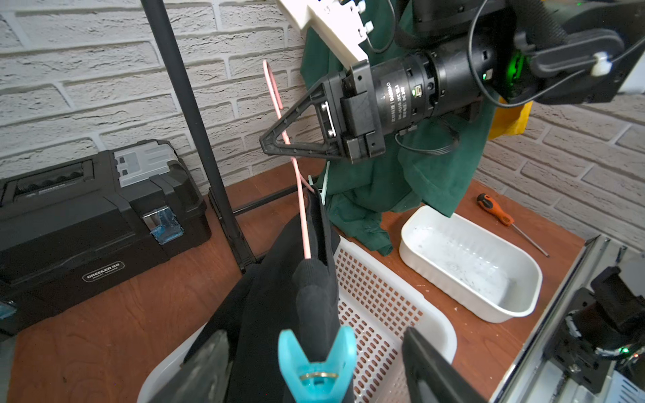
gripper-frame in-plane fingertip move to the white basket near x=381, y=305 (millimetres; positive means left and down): -116, 243
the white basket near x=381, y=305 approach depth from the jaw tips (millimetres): 226
